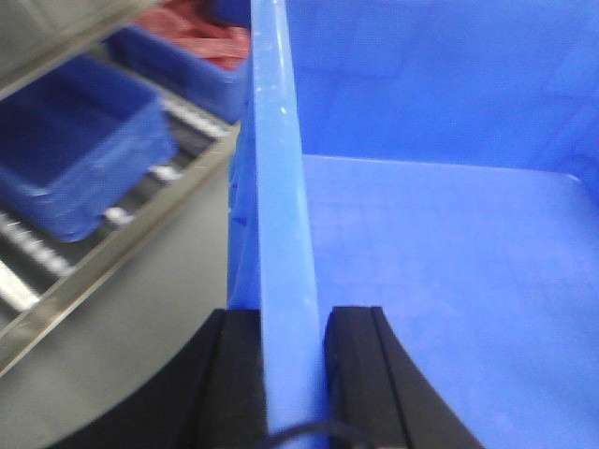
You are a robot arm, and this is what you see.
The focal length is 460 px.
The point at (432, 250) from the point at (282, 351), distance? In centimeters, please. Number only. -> 26.2
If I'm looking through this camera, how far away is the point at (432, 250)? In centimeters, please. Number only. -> 33.7
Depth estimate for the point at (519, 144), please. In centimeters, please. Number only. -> 37.1
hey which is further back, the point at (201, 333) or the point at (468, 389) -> point at (468, 389)
